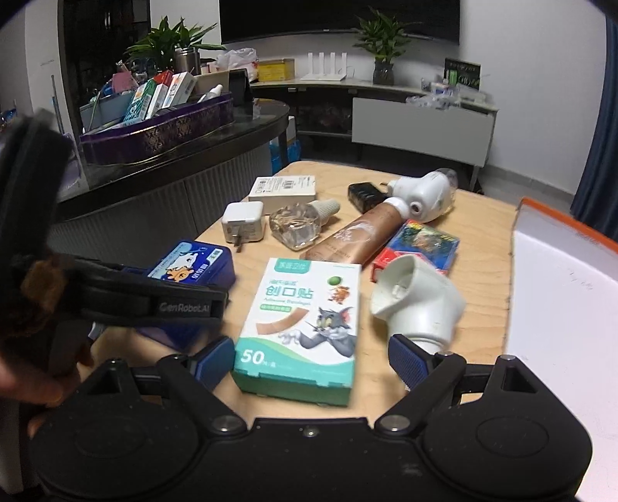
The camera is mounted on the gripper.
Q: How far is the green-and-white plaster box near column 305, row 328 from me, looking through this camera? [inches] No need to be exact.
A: About 6 in from the camera.
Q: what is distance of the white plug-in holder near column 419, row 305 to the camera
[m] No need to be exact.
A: Close to 0.16 m.
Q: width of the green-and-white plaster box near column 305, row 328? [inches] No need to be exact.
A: Something like 3 in.
